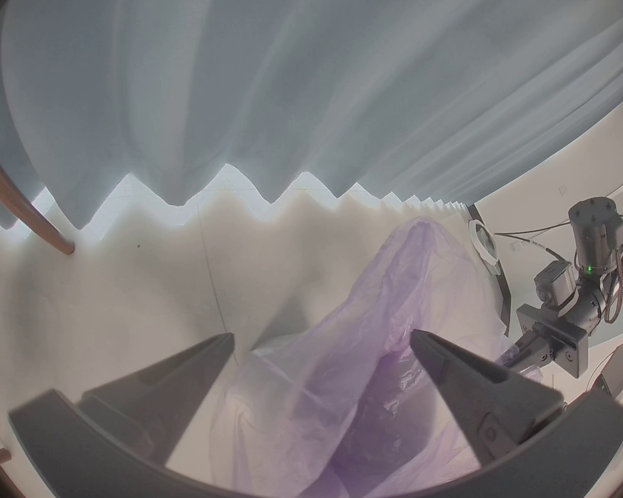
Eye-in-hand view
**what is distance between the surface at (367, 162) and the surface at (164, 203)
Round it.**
about 47 centimeters

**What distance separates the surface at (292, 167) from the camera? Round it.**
about 36 centimeters

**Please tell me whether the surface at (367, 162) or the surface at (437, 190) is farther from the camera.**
the surface at (437, 190)

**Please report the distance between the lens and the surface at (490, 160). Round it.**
about 62 centimeters

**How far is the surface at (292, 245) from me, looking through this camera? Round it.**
about 47 centimeters

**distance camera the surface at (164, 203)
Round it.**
about 33 centimeters

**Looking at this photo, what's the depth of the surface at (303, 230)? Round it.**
about 51 centimeters

